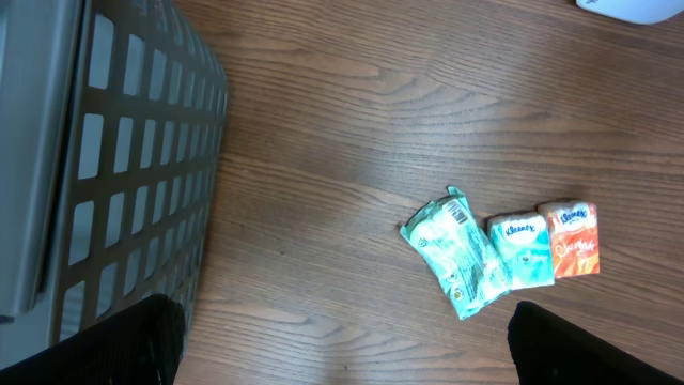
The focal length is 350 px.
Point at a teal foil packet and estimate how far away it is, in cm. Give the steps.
Position in the image: (442, 233)
Edges: (426, 206), (493, 300)
Size in the image = √((493 − 426)² + (300 − 206)²) = 115 px
Real size ≈ 11.6 cm
Distance from the camera = focal length × real size ÷ size in the image = 350 × 11.6 ÷ 115 = 35.3 cm
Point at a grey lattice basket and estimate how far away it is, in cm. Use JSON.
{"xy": [151, 87], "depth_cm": 17.4}
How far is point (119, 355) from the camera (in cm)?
7.3
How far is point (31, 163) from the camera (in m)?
0.094
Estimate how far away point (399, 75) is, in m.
0.359
